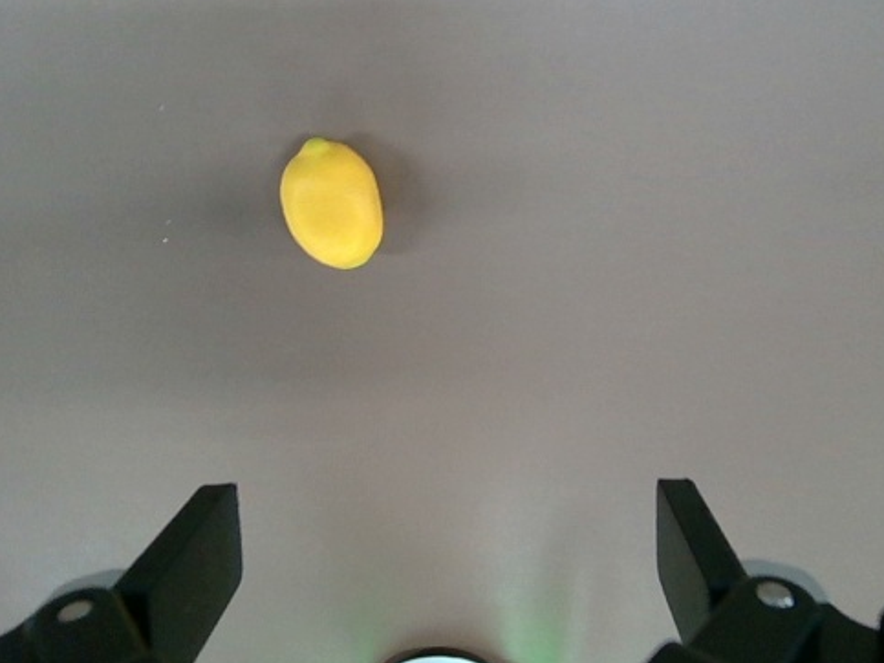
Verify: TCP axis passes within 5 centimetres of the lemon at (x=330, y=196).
Nope
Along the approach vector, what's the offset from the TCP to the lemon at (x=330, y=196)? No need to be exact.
0.30 metres or so.
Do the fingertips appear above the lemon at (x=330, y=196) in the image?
Nope.
